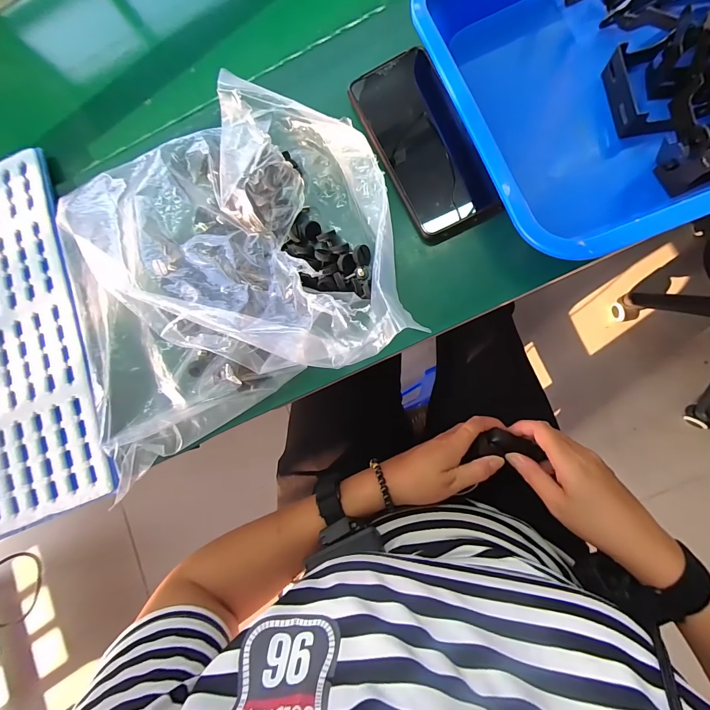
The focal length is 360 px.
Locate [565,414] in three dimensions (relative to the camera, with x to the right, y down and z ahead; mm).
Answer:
(566, 156, 956)

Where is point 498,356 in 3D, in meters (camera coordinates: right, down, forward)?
(0.204, -0.001, 0.504)

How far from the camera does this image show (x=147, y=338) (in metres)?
0.312

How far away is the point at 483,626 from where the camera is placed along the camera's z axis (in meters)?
0.218

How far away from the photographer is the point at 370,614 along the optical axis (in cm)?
22.2

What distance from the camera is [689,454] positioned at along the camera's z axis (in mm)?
904

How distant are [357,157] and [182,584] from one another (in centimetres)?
41.0

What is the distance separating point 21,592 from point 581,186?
203.1 cm

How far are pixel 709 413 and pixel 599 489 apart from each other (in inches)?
31.98

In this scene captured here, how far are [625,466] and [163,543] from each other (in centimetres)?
154.1

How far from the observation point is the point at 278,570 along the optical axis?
0.362m

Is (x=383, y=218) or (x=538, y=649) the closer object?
(x=538, y=649)

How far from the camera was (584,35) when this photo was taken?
277 millimetres

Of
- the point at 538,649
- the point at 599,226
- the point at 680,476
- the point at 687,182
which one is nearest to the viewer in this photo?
the point at 538,649

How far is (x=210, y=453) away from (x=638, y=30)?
1580 mm

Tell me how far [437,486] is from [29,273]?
0.442m

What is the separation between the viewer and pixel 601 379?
93.9cm

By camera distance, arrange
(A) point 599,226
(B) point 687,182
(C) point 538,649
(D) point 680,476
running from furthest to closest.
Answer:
1. (D) point 680,476
2. (A) point 599,226
3. (B) point 687,182
4. (C) point 538,649

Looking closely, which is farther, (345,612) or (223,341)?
(223,341)

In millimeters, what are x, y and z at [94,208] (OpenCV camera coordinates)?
(-219, -125, 303)

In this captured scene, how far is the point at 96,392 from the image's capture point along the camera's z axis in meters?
0.315

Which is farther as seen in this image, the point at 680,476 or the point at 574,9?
the point at 680,476

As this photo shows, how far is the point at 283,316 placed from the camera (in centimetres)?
22.9
